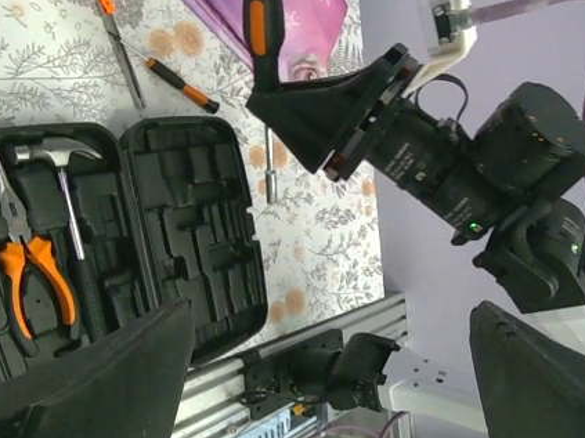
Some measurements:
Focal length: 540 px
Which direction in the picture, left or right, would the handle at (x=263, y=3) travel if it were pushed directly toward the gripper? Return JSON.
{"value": "right"}
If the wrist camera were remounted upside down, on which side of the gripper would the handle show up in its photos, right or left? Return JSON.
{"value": "right"}
